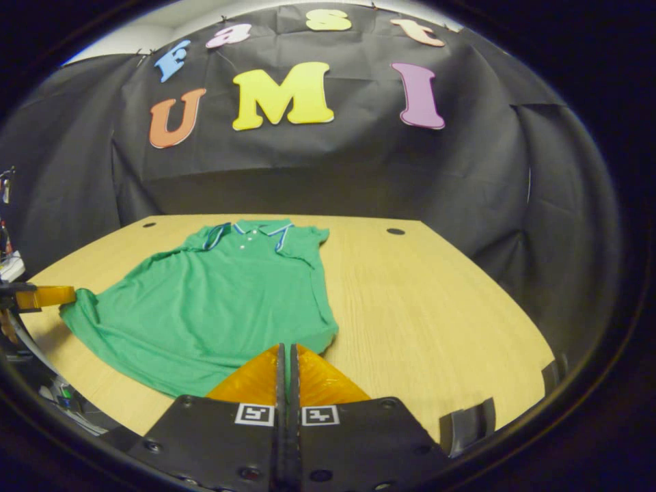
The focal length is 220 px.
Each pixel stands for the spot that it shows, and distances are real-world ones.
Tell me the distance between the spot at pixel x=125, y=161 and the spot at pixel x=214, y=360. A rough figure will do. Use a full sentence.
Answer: From the spot at pixel x=125, y=161 to the spot at pixel x=214, y=360 it is 109 cm.
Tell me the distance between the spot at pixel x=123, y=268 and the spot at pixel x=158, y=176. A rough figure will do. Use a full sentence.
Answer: From the spot at pixel x=123, y=268 to the spot at pixel x=158, y=176 it is 58 cm.
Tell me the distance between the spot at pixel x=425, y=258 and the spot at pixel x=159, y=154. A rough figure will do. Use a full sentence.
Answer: From the spot at pixel x=425, y=258 to the spot at pixel x=159, y=154 it is 103 cm.
